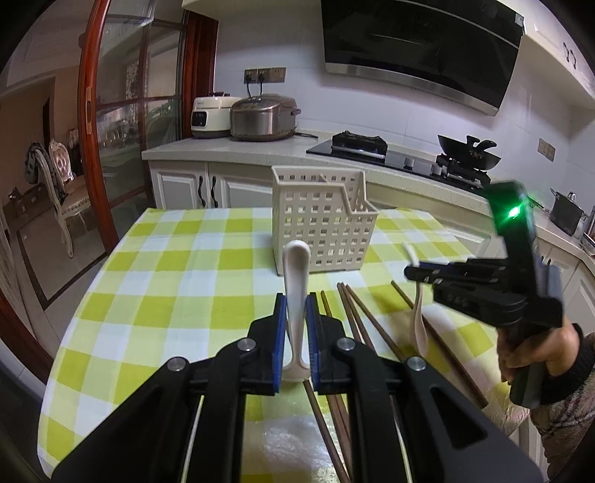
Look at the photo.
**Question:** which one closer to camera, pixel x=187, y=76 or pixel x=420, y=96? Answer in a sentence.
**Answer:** Of pixel x=187, y=76 and pixel x=420, y=96, the lower depth value goes to pixel x=420, y=96.

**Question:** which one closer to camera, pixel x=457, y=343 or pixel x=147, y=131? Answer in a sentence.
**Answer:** Of pixel x=457, y=343 and pixel x=147, y=131, the lower depth value goes to pixel x=457, y=343.

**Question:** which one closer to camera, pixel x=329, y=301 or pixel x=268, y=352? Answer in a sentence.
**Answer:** Of pixel x=329, y=301 and pixel x=268, y=352, the lower depth value goes to pixel x=268, y=352.

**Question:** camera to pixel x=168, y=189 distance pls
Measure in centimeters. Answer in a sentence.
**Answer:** The estimated depth of pixel x=168, y=189 from the camera is 91.4 centimetres.

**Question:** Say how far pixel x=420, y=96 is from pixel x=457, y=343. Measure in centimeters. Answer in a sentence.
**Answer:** Taking depth into account, pixel x=420, y=96 and pixel x=457, y=343 are 115.5 centimetres apart.

